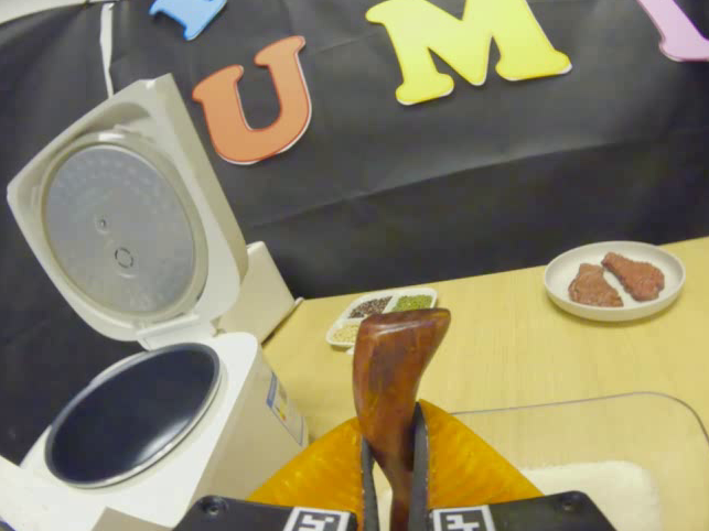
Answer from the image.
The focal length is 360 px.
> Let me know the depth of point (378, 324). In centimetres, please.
11.1 centimetres.
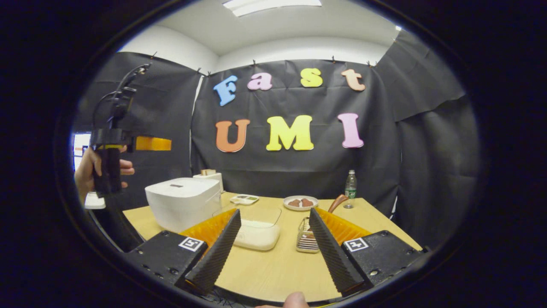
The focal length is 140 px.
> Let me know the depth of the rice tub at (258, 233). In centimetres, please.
31.2 centimetres.
